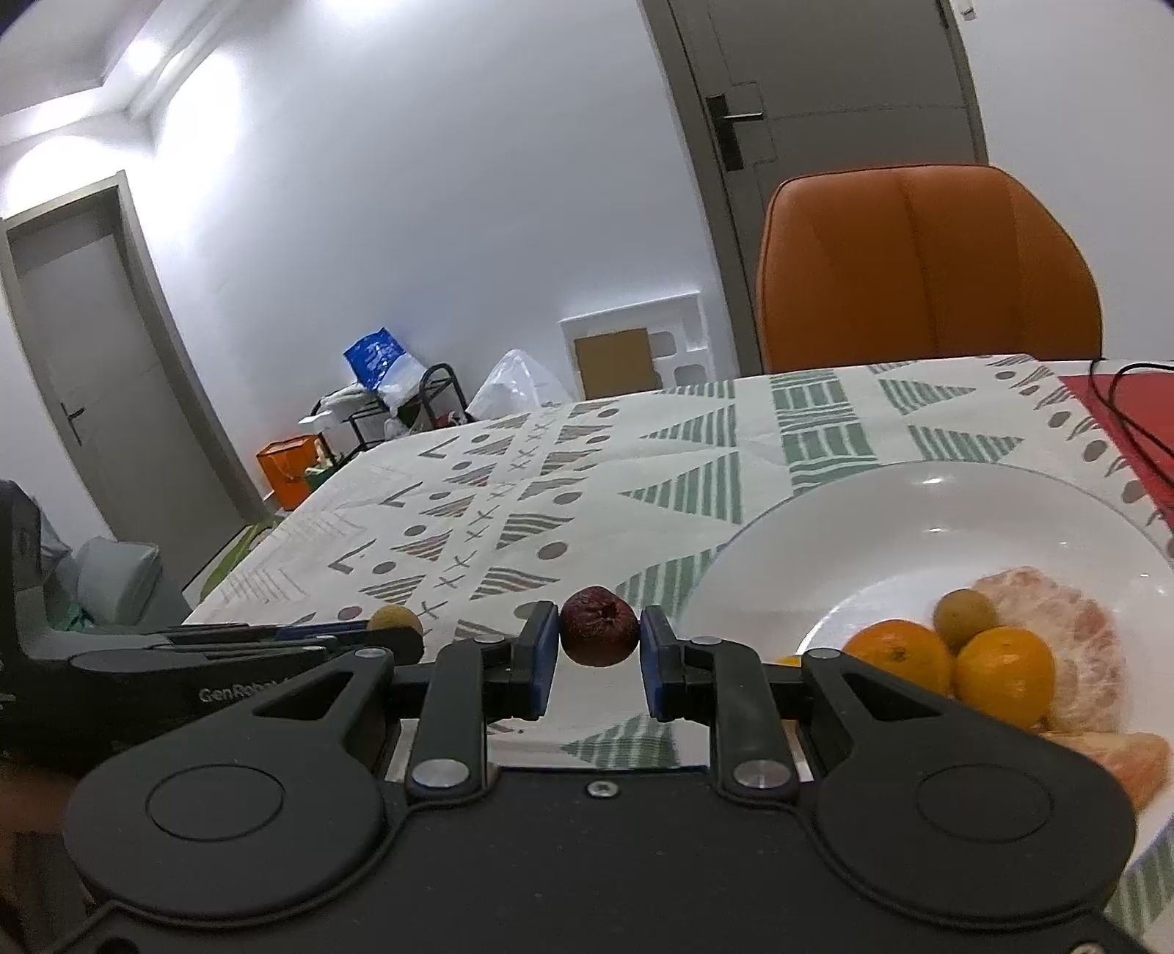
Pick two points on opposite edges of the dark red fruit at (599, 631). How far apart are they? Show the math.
Actual size ≈ 1.9 cm
Endpoints: (599, 586), (599, 666)
Size in pixels = 666 − 586 = 80 px
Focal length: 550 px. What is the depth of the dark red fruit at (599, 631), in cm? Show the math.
Distance from the camera = focal length × actual size ÷ size in pixels = 550 × 1.9 ÷ 80 = 13.1 cm
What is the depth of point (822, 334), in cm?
56.7
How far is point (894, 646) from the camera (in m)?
0.150
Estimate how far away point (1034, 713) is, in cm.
12.1
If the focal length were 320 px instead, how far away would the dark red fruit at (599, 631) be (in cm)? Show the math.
Distance from the camera = focal length × actual size ÷ size in pixels = 320 × 1.9 ÷ 80 = 7.6 cm
